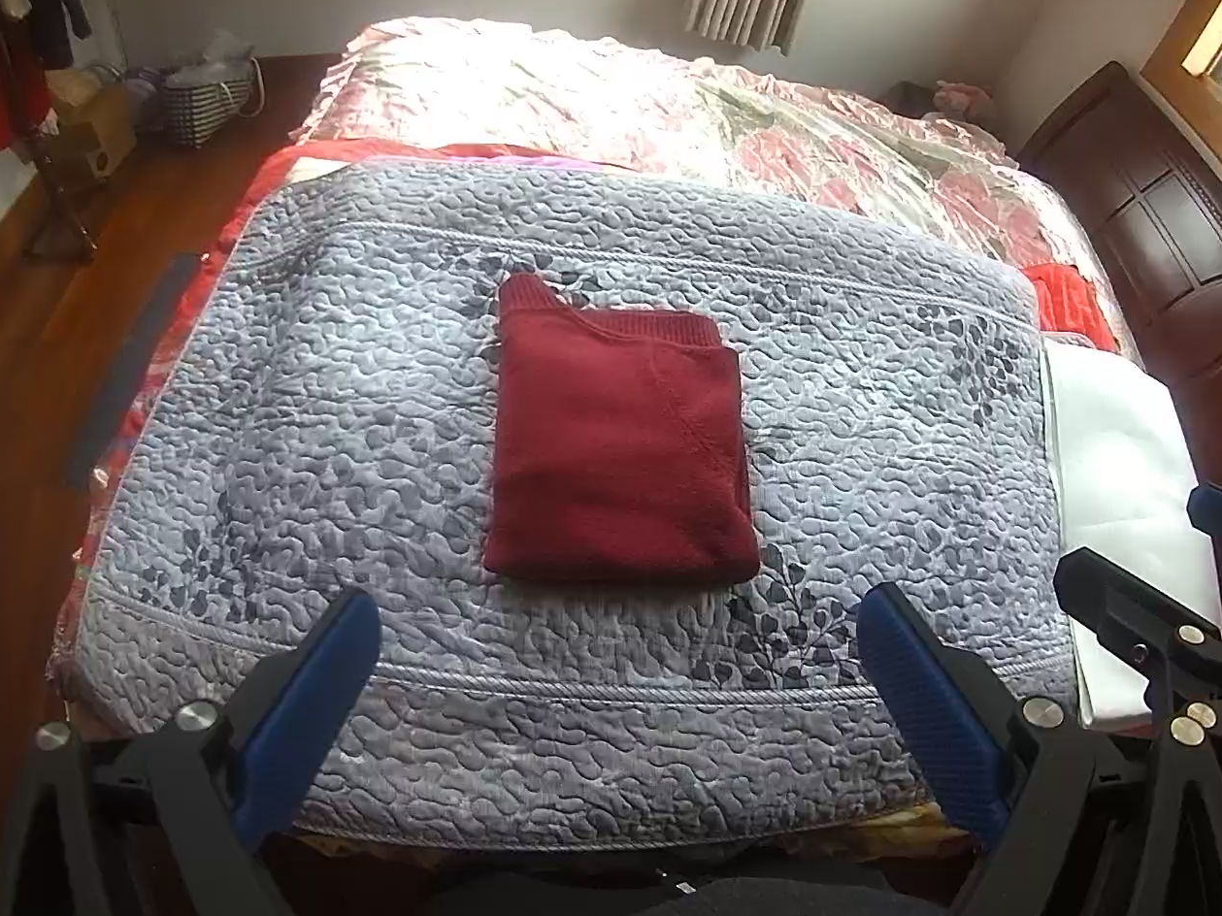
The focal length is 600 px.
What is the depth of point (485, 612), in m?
0.475
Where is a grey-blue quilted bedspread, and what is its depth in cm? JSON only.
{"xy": [327, 437], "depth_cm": 51.6}
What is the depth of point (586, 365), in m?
0.568
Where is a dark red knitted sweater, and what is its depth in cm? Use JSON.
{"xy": [619, 441], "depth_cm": 52.1}
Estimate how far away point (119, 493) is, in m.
0.517
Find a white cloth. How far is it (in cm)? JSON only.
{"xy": [1123, 495], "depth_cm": 64.9}
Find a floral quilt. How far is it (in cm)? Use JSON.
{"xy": [667, 108], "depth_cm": 126.3}
